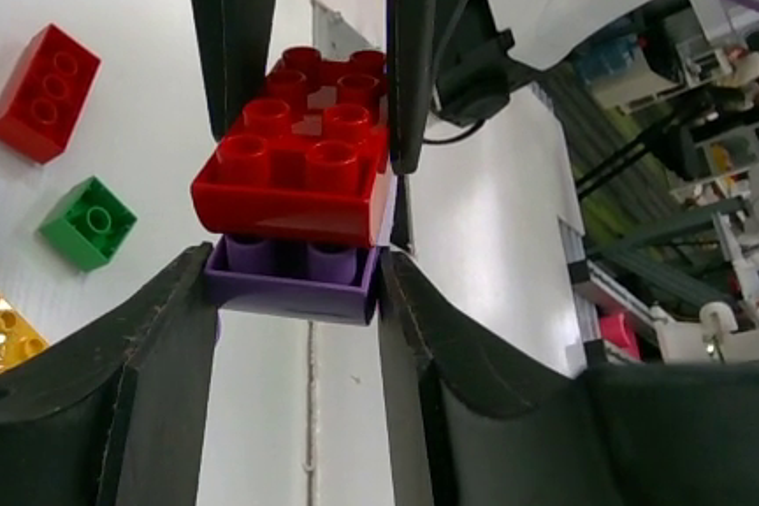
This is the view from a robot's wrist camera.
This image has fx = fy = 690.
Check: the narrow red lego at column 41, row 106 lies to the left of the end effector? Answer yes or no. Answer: yes
